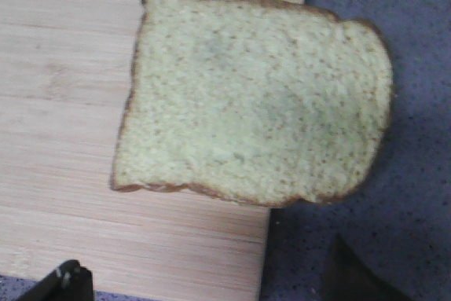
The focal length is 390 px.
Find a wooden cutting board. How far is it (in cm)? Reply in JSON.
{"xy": [39, 68], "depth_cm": 24.5}
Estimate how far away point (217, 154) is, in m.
0.210
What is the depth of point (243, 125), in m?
0.209
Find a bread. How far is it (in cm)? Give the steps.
Pixel: (258, 105)
Endpoints: (132, 88), (388, 115)
Apparent span = sqrt((388 - 132)**2 + (115 - 88)**2) = 257 px
Physical span ~ 13.9 cm
Distance from the camera = focal length * physical span / apparent span = 390 * 13.9 / 257 = 21.1 cm
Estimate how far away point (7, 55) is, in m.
0.249
